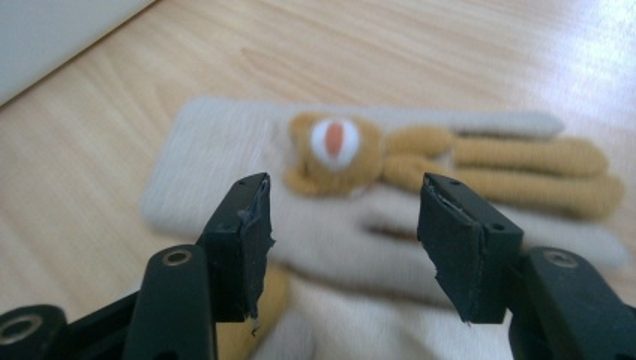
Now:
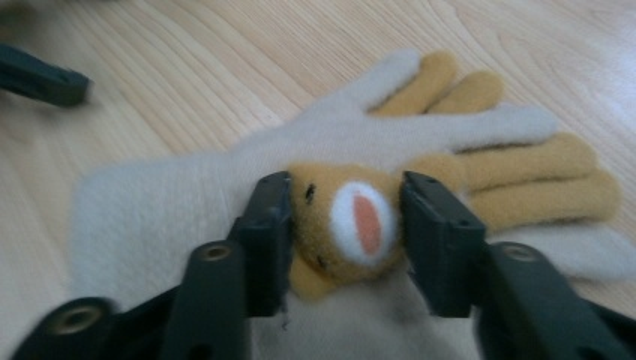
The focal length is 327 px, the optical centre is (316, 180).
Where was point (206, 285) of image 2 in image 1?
on the gripper
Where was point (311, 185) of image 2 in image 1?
moved
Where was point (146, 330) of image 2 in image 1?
on the gripper
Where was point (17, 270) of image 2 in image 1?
out of view
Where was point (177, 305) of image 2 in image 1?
on the gripper
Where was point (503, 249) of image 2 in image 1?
on the gripper
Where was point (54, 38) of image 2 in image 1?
out of view
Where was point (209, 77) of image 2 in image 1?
out of view
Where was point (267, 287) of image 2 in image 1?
on the gripper
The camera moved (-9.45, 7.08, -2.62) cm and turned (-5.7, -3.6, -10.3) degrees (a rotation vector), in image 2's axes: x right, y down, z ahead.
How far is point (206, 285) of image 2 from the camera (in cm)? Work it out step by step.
Match in image 1: it moves with the camera, so can't triangulate
Depth by eye ~ 6.0 cm
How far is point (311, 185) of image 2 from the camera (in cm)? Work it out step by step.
Match in image 1: it moved, so can't triangulate
Depth by eye ~ 10.2 cm
